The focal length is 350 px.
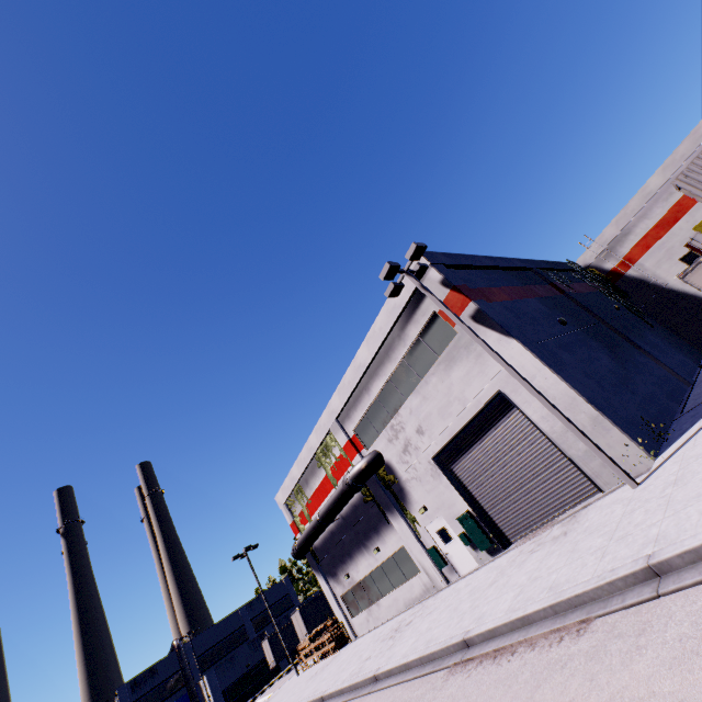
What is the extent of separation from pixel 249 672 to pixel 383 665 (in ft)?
151

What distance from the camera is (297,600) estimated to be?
58.1m

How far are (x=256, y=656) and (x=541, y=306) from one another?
54308mm

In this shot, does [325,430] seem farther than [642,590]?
Yes

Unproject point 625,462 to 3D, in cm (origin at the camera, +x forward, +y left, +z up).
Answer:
(1073, -840, -340)

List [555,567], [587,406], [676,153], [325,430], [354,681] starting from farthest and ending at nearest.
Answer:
[676,153] → [325,430] → [354,681] → [587,406] → [555,567]

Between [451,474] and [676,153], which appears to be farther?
[676,153]

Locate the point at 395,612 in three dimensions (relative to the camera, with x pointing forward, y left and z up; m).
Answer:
(20.00, -2.53, -14.91)

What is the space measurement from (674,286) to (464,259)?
19.9 meters

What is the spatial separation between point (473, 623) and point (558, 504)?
6.12 m

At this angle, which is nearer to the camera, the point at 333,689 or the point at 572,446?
the point at 572,446

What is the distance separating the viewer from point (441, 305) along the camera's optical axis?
1277 centimetres

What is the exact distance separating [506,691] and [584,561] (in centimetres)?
310

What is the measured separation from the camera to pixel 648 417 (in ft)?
42.1

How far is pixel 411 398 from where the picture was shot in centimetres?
1688

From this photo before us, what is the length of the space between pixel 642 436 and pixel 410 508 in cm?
1069

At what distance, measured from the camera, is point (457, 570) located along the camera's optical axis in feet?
53.7

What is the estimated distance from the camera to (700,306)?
976 inches

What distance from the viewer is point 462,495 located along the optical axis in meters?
15.5

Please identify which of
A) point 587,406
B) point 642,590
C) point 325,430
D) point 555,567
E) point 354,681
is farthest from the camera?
point 325,430

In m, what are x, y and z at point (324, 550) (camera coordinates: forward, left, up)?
(24.72, 1.89, -14.02)

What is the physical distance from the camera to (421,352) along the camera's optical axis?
53.2 ft

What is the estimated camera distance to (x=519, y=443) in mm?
13609
